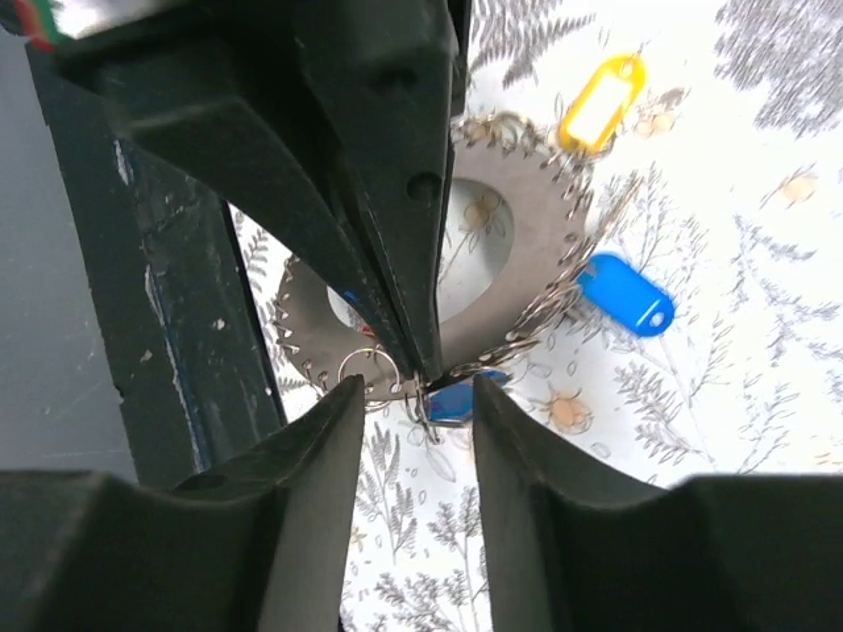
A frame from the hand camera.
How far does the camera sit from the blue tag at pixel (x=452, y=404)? 183 mm
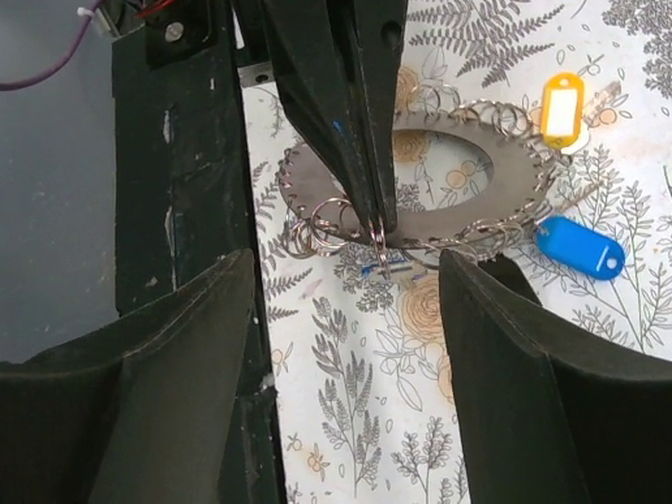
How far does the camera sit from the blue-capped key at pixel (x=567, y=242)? 261 mm
